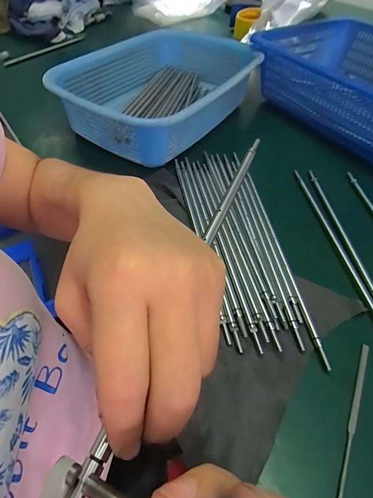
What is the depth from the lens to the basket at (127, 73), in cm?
52.2
